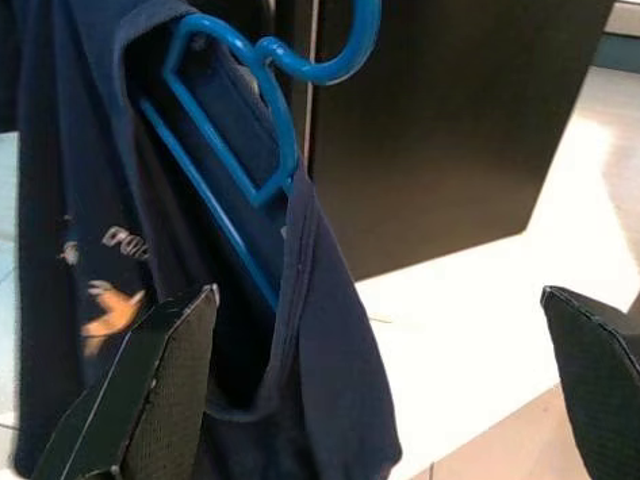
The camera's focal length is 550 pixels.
Input: is pixel (470, 395) nearer to camera compared to pixel (621, 463)
Return JSON.
Output: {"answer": false}
Input: How far into the scene is pixel (154, 422), counting from the camera? Give it in inches. Return JSON.
Output: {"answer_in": 3.1}
Input: Is pixel (591, 446) more distant from the camera than 2 inches? Return JSON.
Output: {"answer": true}
